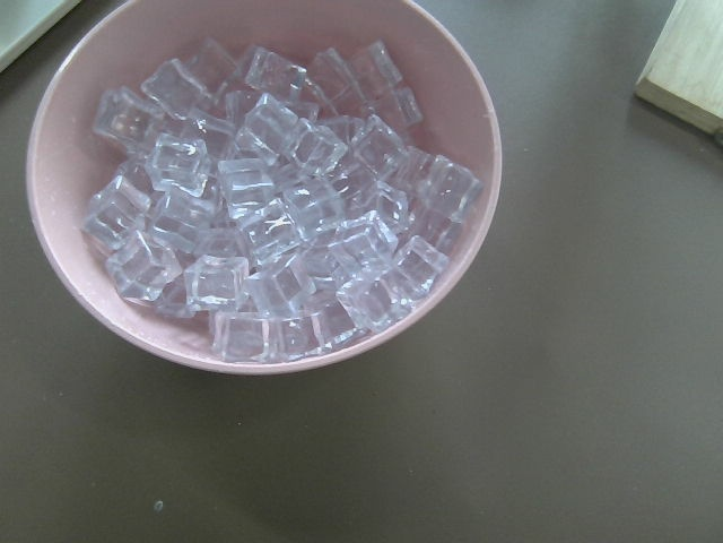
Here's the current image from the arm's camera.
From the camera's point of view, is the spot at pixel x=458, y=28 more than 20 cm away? Yes
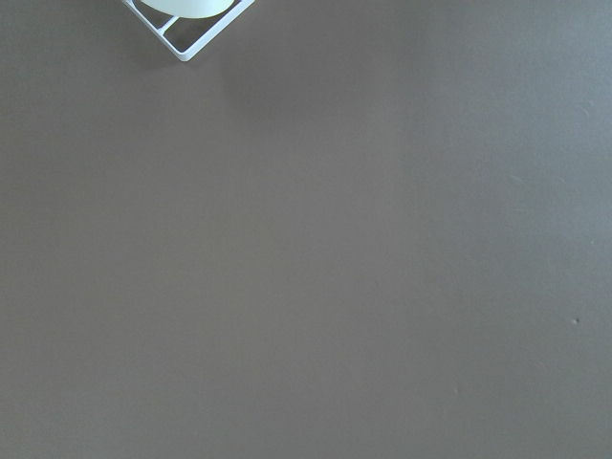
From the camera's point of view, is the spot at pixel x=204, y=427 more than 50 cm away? No
